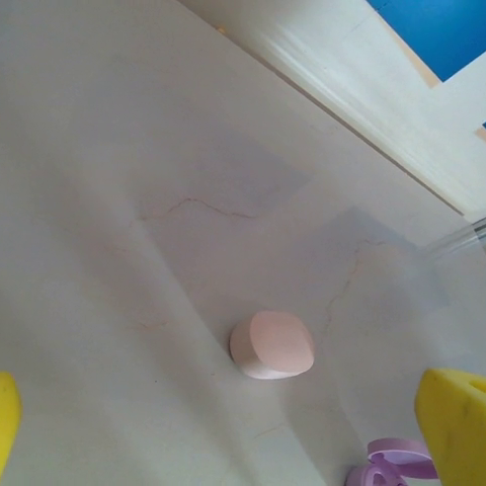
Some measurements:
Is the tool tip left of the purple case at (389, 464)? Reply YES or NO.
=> YES
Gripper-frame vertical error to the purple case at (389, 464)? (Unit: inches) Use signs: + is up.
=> -7.1
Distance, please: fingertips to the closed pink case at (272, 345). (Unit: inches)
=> 6.1
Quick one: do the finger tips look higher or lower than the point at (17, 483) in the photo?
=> higher
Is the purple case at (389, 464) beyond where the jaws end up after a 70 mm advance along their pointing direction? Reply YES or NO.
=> YES
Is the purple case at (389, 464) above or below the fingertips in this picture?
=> below
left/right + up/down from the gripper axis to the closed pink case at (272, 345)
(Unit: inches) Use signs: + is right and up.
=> (1.4, -3.5)
